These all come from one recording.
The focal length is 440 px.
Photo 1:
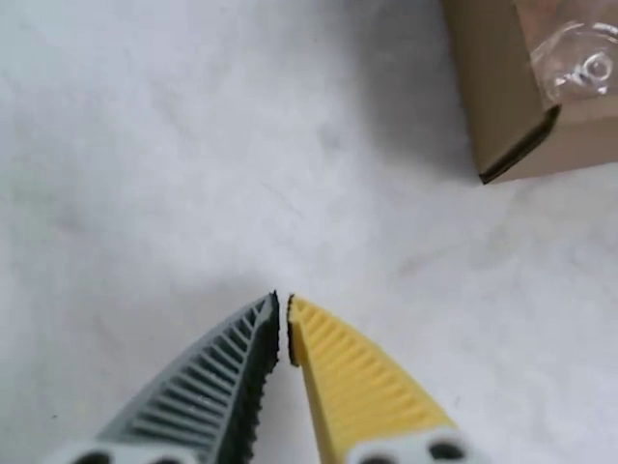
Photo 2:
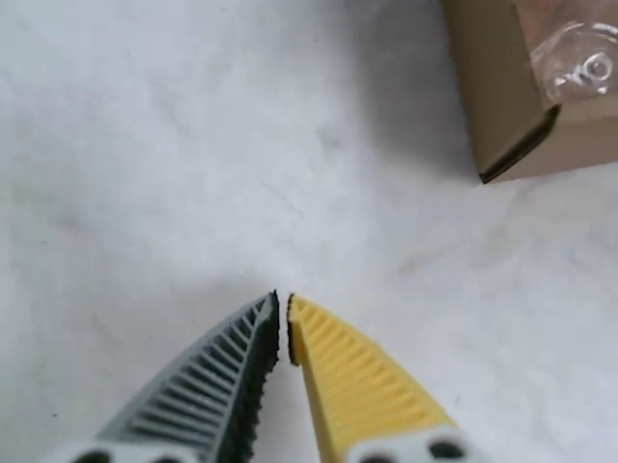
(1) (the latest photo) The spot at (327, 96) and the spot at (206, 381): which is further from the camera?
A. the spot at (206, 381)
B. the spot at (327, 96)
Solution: B. the spot at (327, 96)
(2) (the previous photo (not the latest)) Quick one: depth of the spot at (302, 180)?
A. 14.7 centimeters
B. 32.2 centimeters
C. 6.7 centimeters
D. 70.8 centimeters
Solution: A. 14.7 centimeters
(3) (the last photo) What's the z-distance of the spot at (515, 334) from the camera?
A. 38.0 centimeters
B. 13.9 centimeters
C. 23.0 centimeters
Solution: B. 13.9 centimeters
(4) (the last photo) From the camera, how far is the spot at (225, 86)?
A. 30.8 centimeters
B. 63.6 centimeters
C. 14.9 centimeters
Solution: C. 14.9 centimeters
